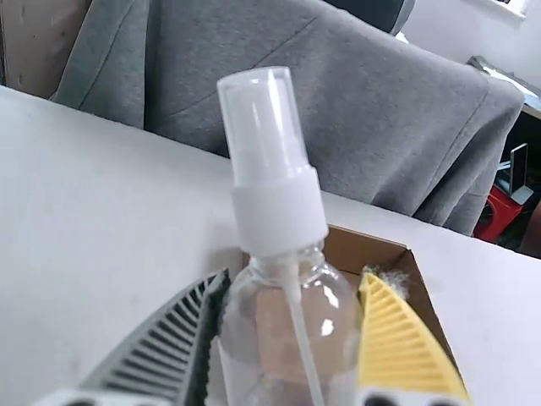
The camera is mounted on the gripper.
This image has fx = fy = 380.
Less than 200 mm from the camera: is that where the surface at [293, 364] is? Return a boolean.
true

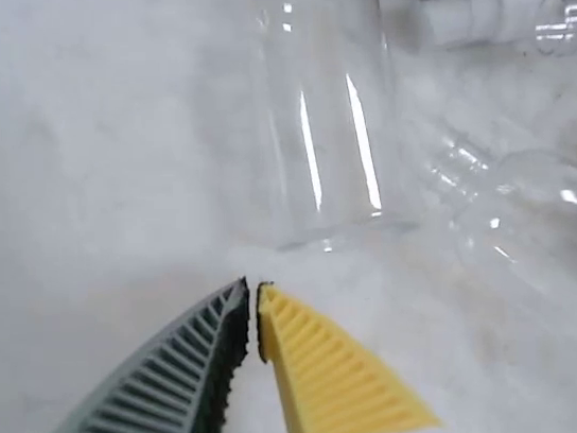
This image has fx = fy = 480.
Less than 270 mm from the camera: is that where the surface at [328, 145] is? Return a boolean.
true

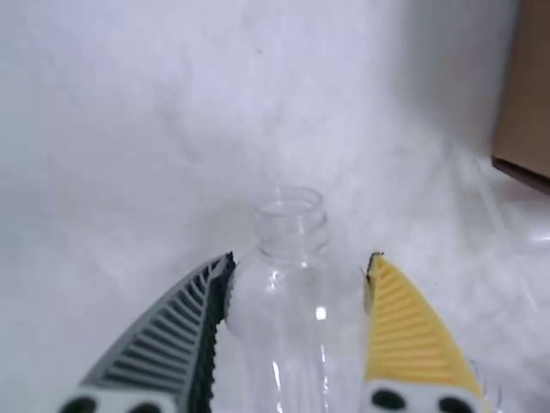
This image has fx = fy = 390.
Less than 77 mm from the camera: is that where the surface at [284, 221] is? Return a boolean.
false

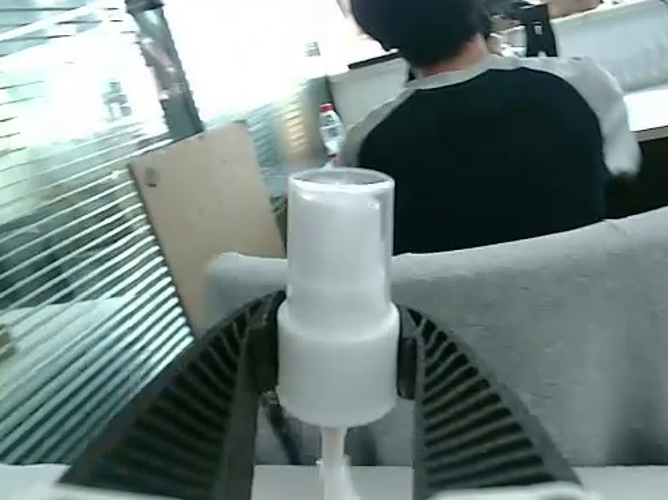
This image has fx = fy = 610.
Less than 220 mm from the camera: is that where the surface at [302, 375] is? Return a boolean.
true

